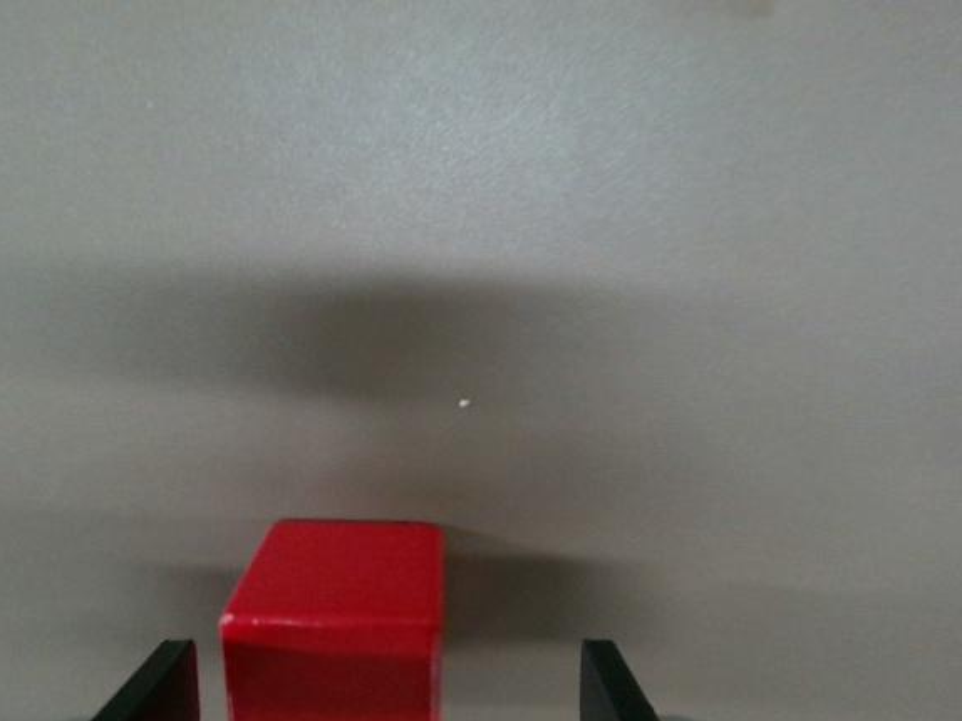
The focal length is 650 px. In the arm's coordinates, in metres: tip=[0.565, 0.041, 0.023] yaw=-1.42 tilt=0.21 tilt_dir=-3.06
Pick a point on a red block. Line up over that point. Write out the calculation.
Red block: pixel (334, 651)
Where the gripper would land: (390, 655)
Offset right in the picture ≈ -0.010 m
Offset up in the picture ≈ 0.014 m
Picture right, in the arm's axes = (cos(yaw), sin(yaw)) = (cos(-1.42), sin(-1.42)) = (0.150, -0.989)
Picture up, in the arm's axes = (-sin(yaw), cos(yaw)) = (0.989, 0.150)
Move = offset right · picture right + offset up · picture up = -0.010 · (0.150, -0.989) + 0.014 · (0.989, 0.150) = (0.012, 0.012) m
New position = tip + move = (0.565, 0.041) + (0.012, 0.012) = (0.577, 0.053) m
Distance to move = √(0.012² + 0.012²) = 0.017 m
Lined up to begin with (within 0.02 m)? 0.017 < 0.02, so yes
